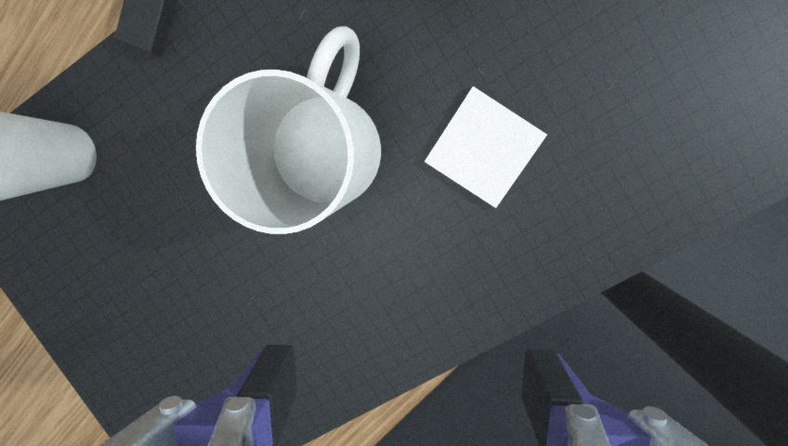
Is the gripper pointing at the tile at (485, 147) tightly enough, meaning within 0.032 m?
Nope
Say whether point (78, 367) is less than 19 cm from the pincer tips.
Nope
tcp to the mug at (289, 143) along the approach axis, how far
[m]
0.225 m.
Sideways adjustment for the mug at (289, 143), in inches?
Just about 3.6 in to the left.
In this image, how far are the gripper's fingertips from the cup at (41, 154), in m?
It measures 0.310 m.
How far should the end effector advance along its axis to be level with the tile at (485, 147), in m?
About 0.212 m.
